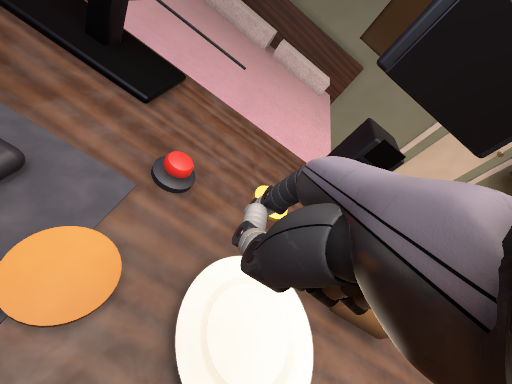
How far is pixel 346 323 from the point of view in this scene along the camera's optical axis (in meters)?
0.419

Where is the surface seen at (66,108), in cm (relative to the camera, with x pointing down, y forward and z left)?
(-12.5, 36.0, 28.3)

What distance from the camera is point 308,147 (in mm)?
1340

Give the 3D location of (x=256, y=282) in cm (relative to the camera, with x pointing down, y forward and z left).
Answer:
(13.4, 35.7, -0.1)

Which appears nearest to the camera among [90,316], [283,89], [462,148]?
[90,316]

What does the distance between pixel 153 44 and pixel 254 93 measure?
0.542 m

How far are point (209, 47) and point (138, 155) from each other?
1270 mm

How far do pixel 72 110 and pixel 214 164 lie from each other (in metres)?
0.233

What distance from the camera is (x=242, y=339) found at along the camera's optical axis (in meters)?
0.302

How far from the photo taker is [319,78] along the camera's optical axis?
198.7 centimetres

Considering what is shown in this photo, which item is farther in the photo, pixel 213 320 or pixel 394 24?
pixel 394 24

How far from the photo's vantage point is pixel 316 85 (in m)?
2.026

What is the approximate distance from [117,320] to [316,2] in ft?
8.257

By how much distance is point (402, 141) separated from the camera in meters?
2.537

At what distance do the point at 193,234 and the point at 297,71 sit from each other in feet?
6.552

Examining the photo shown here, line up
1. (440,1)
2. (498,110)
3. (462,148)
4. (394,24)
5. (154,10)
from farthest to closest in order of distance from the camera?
(462,148), (394,24), (154,10), (498,110), (440,1)

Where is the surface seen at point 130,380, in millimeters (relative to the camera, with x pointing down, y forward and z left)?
(179, 228, 119)

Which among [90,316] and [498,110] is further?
[498,110]

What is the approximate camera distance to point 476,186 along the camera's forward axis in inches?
2.23

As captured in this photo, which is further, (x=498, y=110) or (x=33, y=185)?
(x=498, y=110)

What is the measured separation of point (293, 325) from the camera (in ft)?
1.135

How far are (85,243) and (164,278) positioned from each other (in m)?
0.096

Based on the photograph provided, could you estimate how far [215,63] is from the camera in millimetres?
1308
